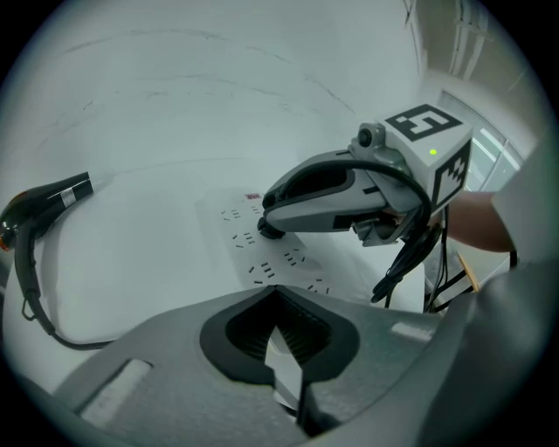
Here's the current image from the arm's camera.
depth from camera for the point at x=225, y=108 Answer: From where the picture was taken, the point at x=225, y=108 is about 25.8cm away.
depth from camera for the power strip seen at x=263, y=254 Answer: From where the picture was taken, the power strip seen at x=263, y=254 is about 13.5cm away.
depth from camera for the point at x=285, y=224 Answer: From where the picture was taken, the point at x=285, y=224 is about 11.7cm away.
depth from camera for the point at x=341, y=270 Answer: From where the picture was taken, the point at x=341, y=270 is about 18.0cm away.
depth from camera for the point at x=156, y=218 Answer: From where the picture was taken, the point at x=156, y=218 is about 15.2cm away.
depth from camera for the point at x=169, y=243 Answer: From where the picture was taken, the point at x=169, y=243 is about 13.6cm away.
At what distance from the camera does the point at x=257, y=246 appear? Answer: Looking through the camera, the point at x=257, y=246 is about 14.1cm away.
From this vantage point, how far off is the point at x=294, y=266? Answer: The depth of the point at x=294, y=266 is 13.6cm.
